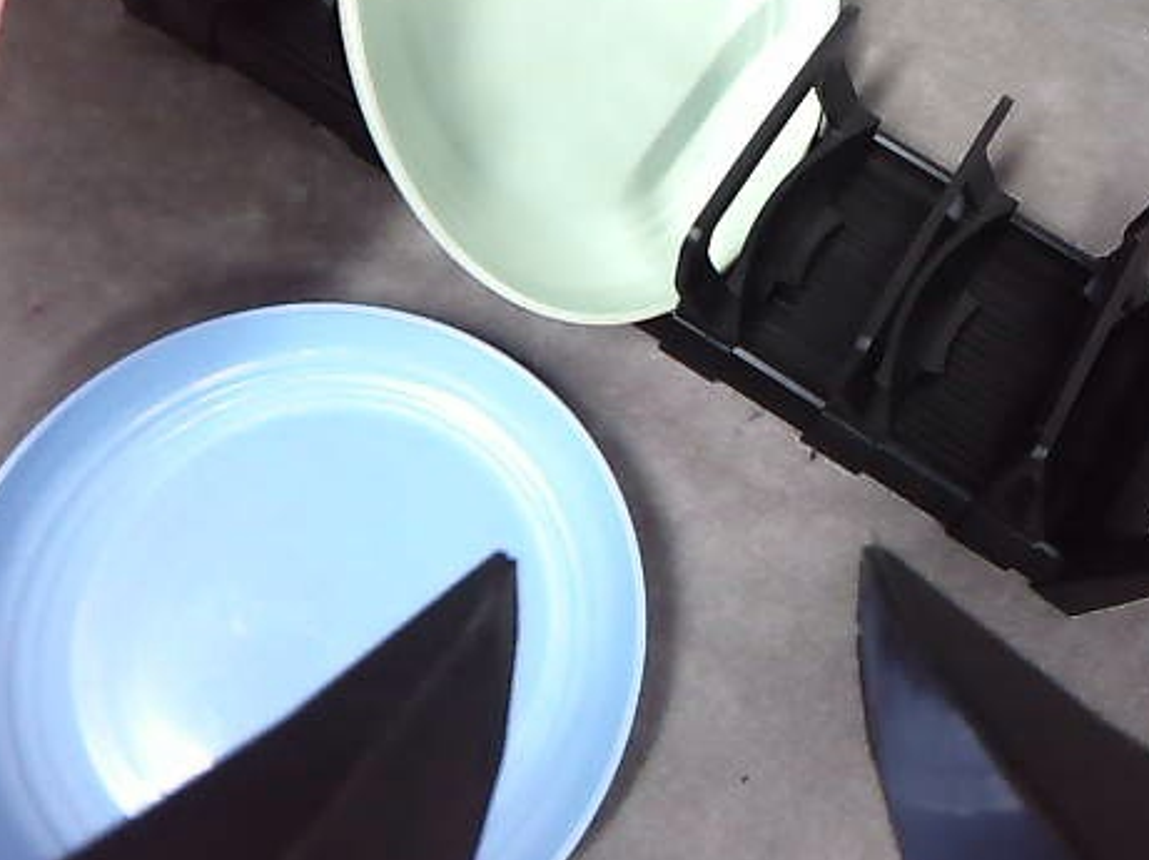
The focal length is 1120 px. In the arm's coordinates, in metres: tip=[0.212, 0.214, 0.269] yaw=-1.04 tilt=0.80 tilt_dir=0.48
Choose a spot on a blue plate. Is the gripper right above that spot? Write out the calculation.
Blue plate: pixel (257, 494)
Going straight down, the gripper lands at: (638, 748)
Error right in the picture ≈ -0.121 m
Error up in the picture ≈ 0.072 m
Picture right, in the arm's axes = (cos(yaw), sin(yaw)) = (cos(-1.04), sin(-1.04)) = (0.506, -0.862)
Picture up, in the arm's axes = (-sin(yaw), cos(yaw)) = (0.862, 0.506)
Move = error right × picture right + error up × picture up = -0.121 × (0.506, -0.862) + 0.072 × (0.862, 0.506) = (0.001, 0.141) m
Goal = tip + move = (0.212, 0.214) + (0.001, 0.141) = (0.213, 0.355) m
Length of the move = √(0.001² + 0.141²) = 0.141 m
Lined up (within 0.02 m)? 0.141 ≥ 0.02, so no
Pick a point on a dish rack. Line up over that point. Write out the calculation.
Dish rack: pixel (1005, 372)
Going straight down, the gripper lands at: (638, 748)
Error right in the picture ≈ 0.127 m
Error up in the picture ≈ 0.126 m
Picture right, in the arm's axes = (cos(yaw), sin(yaw)) = (cos(-1.04), sin(-1.04)) = (0.506, -0.862)
Picture up, in the arm's axes = (-sin(yaw), cos(yaw)) = (0.862, 0.506)
Move = error right × picture right + error up × picture up = 0.127 × (0.506, -0.862) + 0.126 × (0.862, 0.506) = (0.173, -0.046) m
Goal = tip + move = (0.212, 0.214) + (0.173, -0.046) = (0.385, 0.168) m
Length of the move = √(0.173² + (-0.046)²) = 0.179 m
Lined up before moving (within 0.02 m)? 0.179 ≥ 0.02, so no
